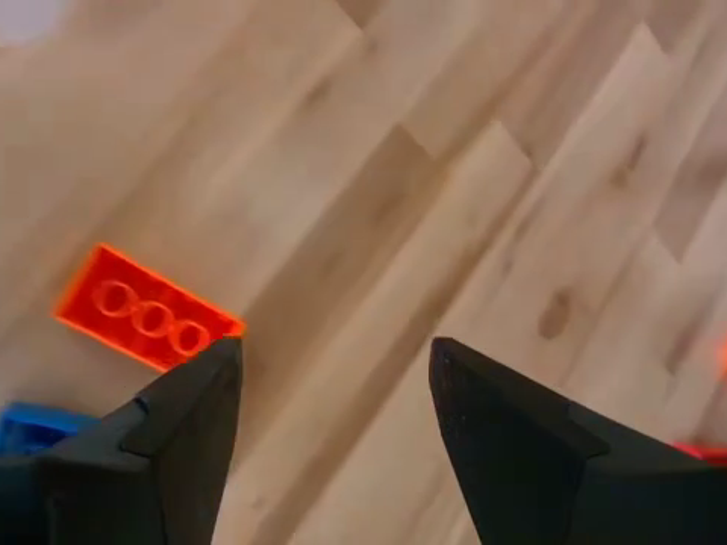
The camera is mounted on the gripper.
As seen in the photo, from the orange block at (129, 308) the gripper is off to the right.
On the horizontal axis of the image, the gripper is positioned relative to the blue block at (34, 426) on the right.
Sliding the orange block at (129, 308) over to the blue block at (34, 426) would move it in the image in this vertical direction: down.
